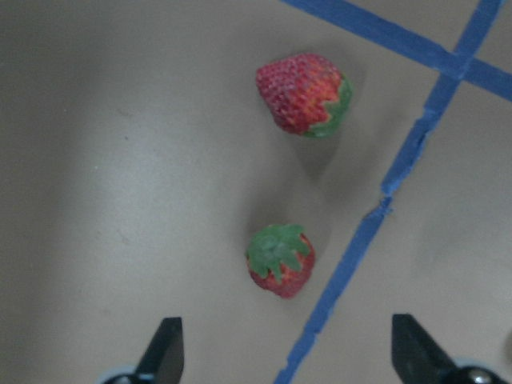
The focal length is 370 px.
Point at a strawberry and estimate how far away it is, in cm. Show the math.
Pixel: (280, 252)
Opposite edges: (280, 225), (280, 296)
Apparent size = 296 - 225 = 71 px
Real size ≈ 3.2 cm
Depth = focal length · real size / apparent size = 370 · 3.2 / 71 = 16.7 cm
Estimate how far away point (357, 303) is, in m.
0.194
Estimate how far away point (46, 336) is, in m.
0.205
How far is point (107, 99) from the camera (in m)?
0.165
